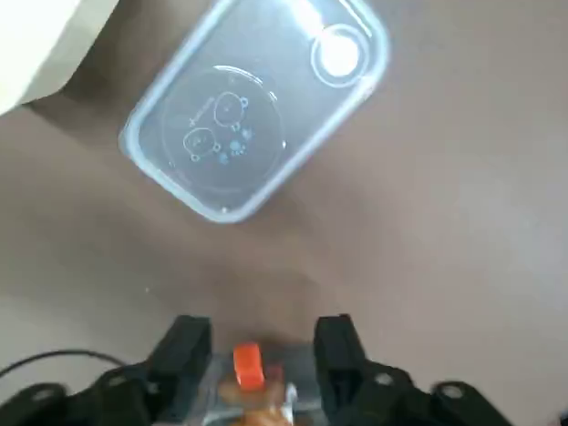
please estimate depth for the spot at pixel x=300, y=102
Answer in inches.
10.1 in.
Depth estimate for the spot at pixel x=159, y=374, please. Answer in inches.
4.0 in.
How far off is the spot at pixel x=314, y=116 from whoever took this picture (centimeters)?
25.9 cm.
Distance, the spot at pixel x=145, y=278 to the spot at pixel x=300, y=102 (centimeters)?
20.1 cm.
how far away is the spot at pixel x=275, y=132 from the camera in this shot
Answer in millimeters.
264 mm.
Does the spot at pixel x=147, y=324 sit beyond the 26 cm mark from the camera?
Yep.
